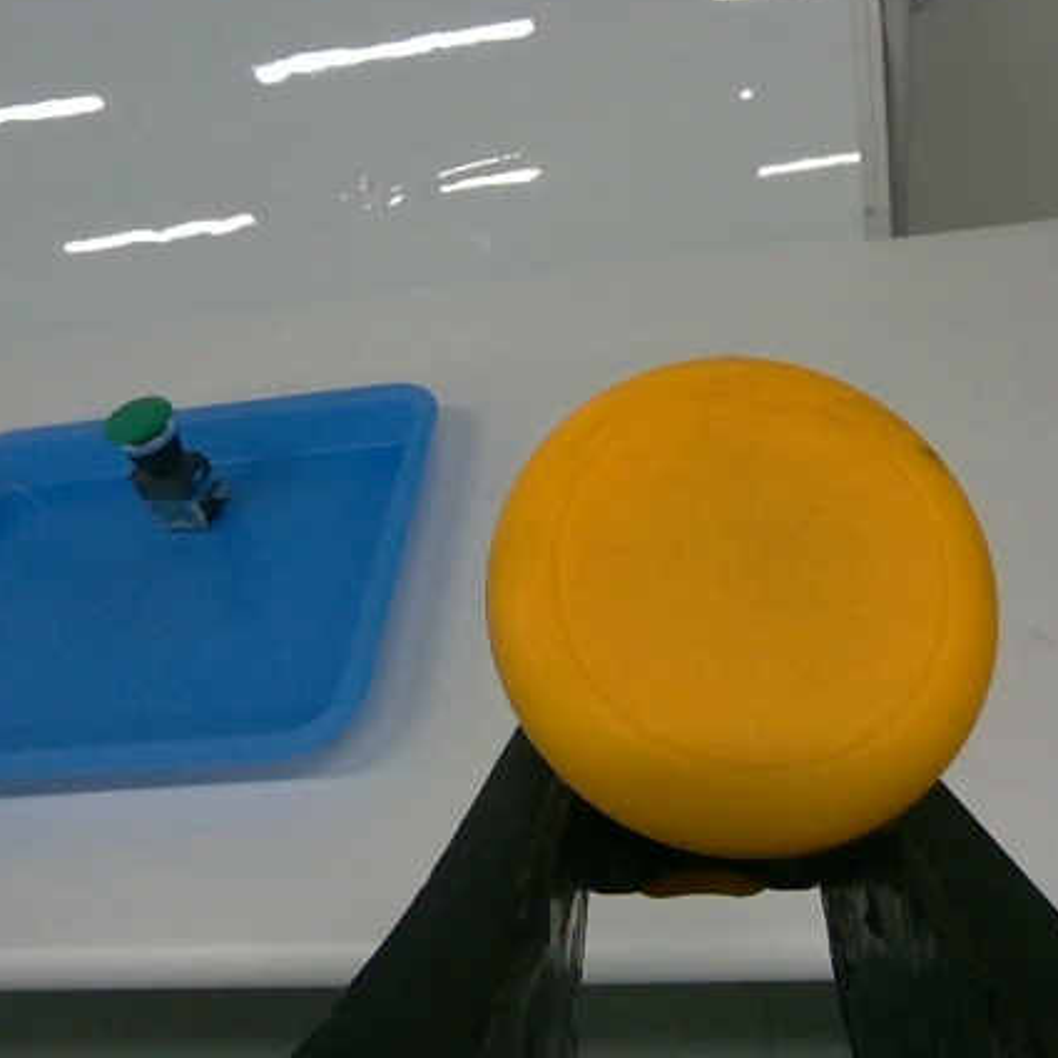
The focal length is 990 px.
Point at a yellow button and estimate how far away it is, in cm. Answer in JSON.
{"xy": [743, 578], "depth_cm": 6.9}
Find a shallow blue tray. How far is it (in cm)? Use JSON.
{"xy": [28, 633], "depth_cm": 53.7}
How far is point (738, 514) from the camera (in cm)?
7.1
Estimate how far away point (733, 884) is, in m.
0.076
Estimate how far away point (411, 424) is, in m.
0.568
